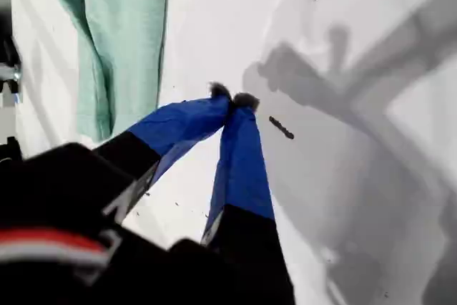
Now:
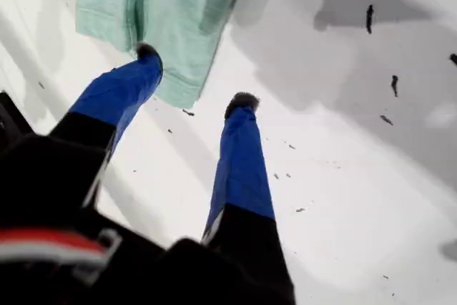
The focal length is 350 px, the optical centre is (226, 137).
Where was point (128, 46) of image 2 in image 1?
[99, 138]
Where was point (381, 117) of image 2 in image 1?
hidden
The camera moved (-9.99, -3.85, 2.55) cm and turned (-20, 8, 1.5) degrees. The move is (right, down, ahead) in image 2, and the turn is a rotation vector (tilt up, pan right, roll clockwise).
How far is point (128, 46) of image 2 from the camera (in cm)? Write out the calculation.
In image 1: (99, 138)
Lens distortion: small
Without the rotation = (99, 138) rotated by (20, -8, -1.5) degrees = (28, 11)
Disparity in x = 28 − 128 = -100 px
Pixels from centre = 28 − 226 = -198 px
Depth = (focal length × move right − pixels from centre × move ahead) ÷ disparity = (350 × (-9.99) − (-198) × 2.55) ÷ (-100) = (-3496.5 − (-504.9)) ÷ (-100) = -2991.6 ÷ (-100) = 29.9 cm
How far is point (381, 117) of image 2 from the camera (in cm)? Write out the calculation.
In image 1: hidden, so can't triangulate
Depth by eye ≈ 18.2 cm
